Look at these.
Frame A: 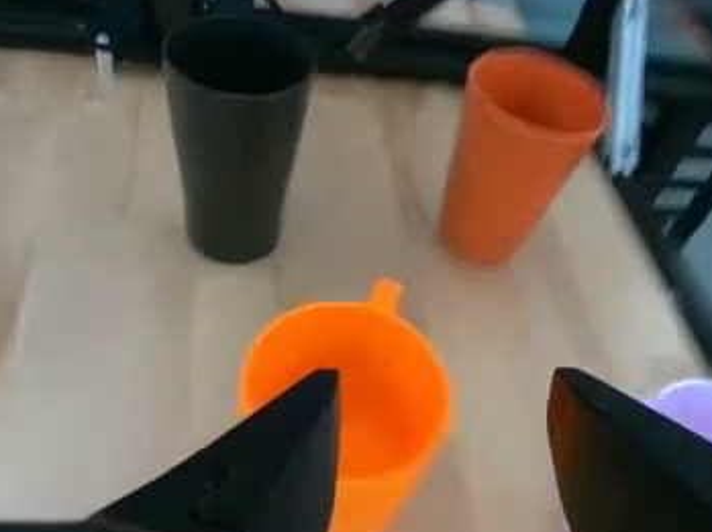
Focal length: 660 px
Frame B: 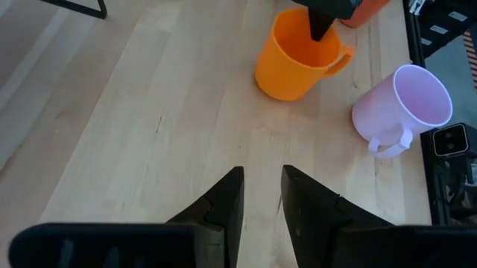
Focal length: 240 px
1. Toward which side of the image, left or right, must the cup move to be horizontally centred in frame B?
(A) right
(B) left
(B)
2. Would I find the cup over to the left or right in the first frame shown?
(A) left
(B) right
(A)
